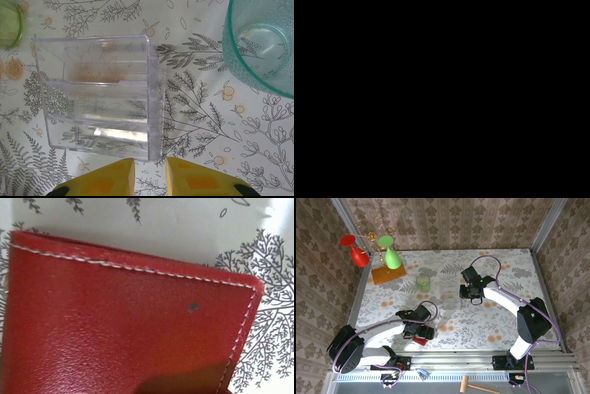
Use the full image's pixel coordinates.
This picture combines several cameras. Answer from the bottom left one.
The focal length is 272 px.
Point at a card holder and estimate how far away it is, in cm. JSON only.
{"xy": [112, 360], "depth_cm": 7.8}
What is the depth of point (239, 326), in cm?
8.4
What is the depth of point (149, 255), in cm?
8.9
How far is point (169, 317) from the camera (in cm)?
7.7
